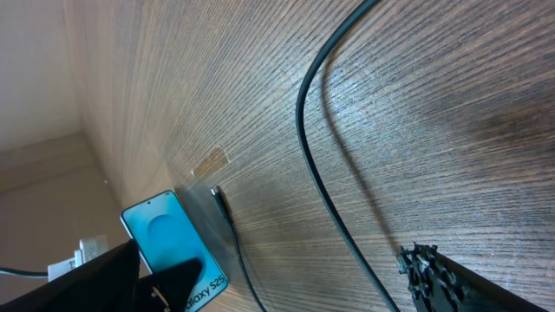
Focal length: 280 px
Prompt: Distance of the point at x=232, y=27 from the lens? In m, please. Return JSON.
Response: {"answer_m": 0.168}

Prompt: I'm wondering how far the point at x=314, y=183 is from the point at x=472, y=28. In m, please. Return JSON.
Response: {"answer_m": 0.098}

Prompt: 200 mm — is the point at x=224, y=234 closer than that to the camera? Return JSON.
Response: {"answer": false}

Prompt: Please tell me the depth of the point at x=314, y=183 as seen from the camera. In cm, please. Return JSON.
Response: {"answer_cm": 15.8}

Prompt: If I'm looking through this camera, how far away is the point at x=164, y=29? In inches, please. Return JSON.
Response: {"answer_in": 9.2}

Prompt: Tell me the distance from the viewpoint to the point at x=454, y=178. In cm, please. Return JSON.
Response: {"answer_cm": 10.6}

